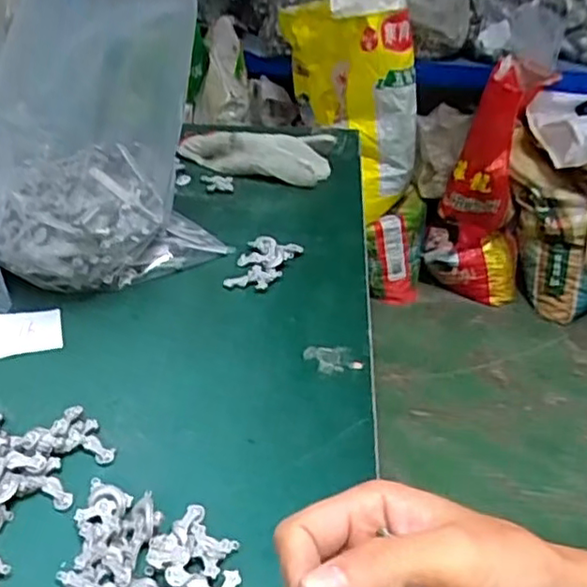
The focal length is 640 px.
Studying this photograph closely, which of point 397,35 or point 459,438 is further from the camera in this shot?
point 397,35

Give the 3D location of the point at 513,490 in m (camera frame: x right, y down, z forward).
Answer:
(0.436, 0.394, 1.267)

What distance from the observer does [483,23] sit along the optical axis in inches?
73.49

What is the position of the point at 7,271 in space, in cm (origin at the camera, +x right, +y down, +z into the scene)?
(-25.0, -1.9, 54.7)

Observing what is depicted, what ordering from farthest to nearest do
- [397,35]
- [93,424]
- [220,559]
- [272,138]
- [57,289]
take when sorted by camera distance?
[397,35] → [272,138] → [57,289] → [93,424] → [220,559]

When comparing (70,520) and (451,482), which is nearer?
(70,520)

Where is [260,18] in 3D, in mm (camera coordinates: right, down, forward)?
(-113, -901, 2176)

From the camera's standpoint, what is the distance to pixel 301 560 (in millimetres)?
205

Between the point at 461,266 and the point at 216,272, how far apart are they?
140.3 centimetres

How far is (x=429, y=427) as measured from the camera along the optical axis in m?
1.433

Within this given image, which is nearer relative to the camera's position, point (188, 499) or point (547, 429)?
point (188, 499)

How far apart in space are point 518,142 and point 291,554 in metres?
1.790

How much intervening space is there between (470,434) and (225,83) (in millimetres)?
1088

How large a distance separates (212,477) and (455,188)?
1.487m

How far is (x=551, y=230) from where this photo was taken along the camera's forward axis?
179.7cm

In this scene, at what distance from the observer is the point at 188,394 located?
464 millimetres

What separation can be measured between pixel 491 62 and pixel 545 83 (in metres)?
0.292

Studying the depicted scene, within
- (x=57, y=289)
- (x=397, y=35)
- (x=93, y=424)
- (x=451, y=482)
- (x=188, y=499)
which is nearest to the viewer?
(x=188, y=499)

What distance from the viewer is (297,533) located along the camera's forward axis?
0.215 metres

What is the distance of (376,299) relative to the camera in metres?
1.857

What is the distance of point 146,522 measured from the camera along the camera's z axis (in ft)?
1.151

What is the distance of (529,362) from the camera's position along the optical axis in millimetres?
1664

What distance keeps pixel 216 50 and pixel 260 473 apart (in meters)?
1.574
